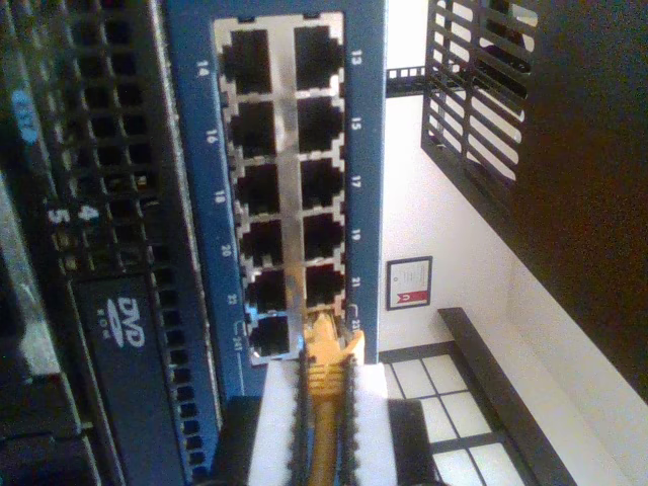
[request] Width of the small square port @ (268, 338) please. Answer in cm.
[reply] 1.0
